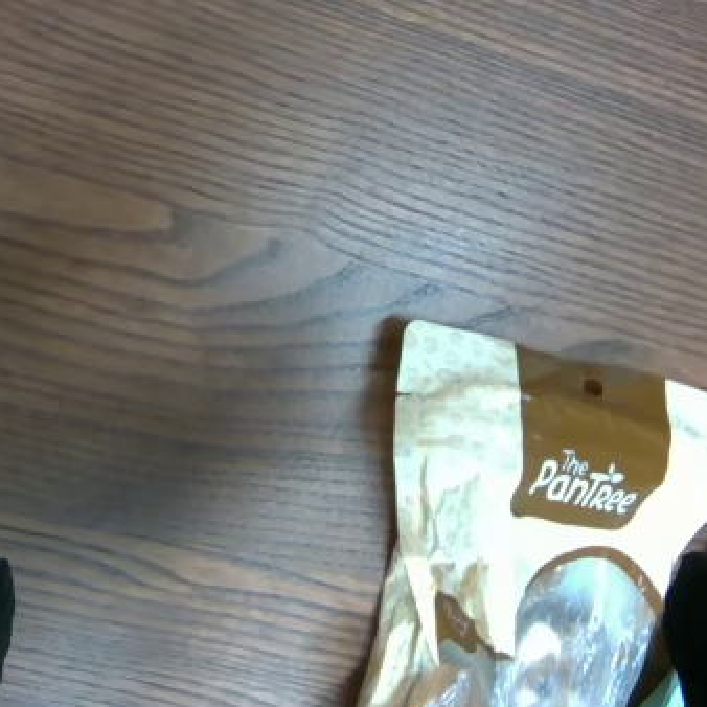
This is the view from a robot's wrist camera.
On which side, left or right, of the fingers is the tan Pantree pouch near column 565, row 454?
Right
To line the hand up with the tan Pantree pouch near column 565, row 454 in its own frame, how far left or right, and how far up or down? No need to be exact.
Right by 8 cm; down by 7 cm
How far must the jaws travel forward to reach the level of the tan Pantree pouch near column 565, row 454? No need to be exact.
12 cm
